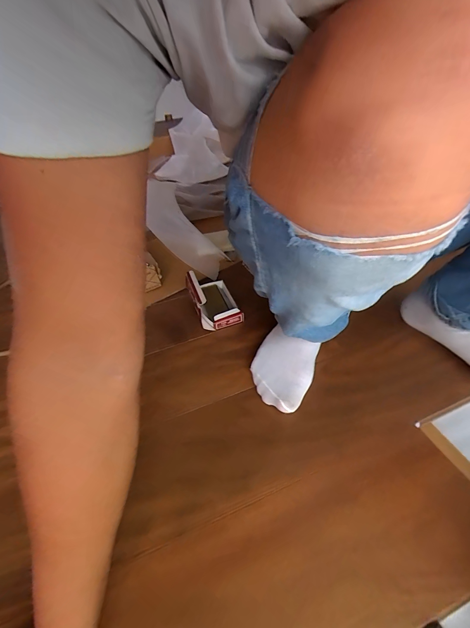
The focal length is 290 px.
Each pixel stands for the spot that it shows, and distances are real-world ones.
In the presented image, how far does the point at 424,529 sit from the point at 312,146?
0.408m

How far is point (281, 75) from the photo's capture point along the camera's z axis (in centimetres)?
17.0

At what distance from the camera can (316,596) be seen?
291mm

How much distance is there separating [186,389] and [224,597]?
261 millimetres

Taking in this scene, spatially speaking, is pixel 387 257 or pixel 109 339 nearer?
pixel 387 257

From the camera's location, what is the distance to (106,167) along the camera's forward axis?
16.7cm

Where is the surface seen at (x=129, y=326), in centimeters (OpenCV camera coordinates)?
(-8.0, 0.9, 22.1)

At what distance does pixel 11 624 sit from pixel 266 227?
0.451m

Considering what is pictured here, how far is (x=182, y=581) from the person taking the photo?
0.992ft

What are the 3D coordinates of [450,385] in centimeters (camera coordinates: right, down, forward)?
(33.9, 11.3, 45.9)

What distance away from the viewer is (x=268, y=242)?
18.7 centimetres

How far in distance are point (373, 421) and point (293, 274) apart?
33.7 cm

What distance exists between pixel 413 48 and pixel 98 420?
27.9 cm

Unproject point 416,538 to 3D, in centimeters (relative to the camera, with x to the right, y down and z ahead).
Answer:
(19.7, 24.4, 31.7)

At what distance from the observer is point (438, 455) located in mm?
391

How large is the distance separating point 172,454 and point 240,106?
40.8 centimetres

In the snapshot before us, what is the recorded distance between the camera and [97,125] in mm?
154

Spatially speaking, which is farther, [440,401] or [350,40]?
[440,401]

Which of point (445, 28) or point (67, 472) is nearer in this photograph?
point (445, 28)

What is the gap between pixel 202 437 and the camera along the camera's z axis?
426 mm

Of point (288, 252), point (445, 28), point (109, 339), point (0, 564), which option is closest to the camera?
point (445, 28)

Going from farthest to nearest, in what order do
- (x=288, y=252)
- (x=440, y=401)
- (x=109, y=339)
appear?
(x=440, y=401) → (x=109, y=339) → (x=288, y=252)

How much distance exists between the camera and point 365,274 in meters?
0.161
